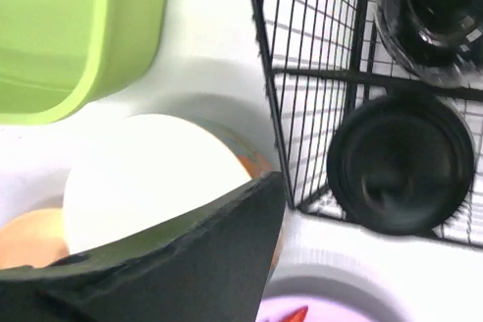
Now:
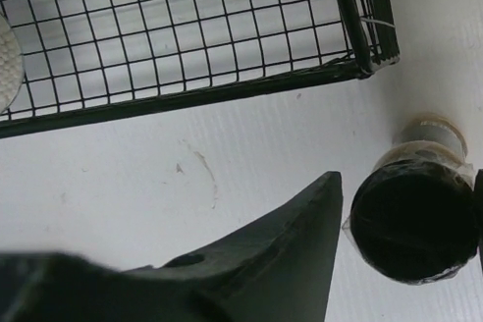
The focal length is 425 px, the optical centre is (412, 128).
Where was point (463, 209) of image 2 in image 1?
moved
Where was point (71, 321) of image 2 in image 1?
on the gripper
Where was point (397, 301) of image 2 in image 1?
out of view
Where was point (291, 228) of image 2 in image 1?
on the gripper
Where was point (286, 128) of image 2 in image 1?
out of view
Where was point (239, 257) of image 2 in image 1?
on the gripper
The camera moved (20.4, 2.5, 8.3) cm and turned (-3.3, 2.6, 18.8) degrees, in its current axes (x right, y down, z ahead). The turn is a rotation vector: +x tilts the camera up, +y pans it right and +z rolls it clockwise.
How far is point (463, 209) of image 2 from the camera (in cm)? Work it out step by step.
Same point in image 1: it moved, so can't triangulate
Depth ≈ 12.6 cm
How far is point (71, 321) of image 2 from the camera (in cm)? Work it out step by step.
Same point in image 1: it moves with the camera, so can't triangulate
Depth ≈ 3.4 cm
